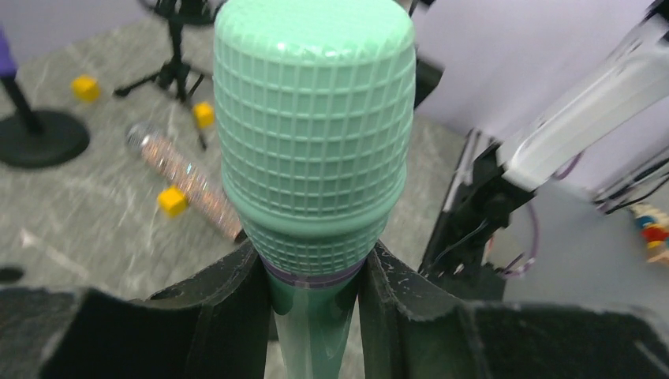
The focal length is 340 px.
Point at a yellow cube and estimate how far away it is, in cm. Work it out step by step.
Position in the image: (173, 201)
Edges: (162, 191), (182, 211)
Apparent size = sqrt((182 - 162)^2 + (211 - 191)^2) = 28 px
True size: about 3.4 cm
Depth = focal length * true size / apparent size = 340 * 3.4 / 28 = 41.3 cm
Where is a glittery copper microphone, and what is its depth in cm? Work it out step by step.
Position in the image: (147, 141)
Edges: (179, 190), (199, 169)
Apparent size = sqrt((199 - 179)^2 + (190 - 169)^2) = 29 px
True size: about 3.8 cm
Depth = focal length * true size / apparent size = 340 * 3.8 / 29 = 44.6 cm
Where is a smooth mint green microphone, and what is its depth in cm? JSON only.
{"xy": [314, 58], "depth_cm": 5.2}
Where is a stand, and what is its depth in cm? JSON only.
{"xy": [45, 138], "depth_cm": 44.9}
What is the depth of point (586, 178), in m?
0.703
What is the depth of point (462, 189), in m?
0.613
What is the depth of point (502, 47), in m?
0.626
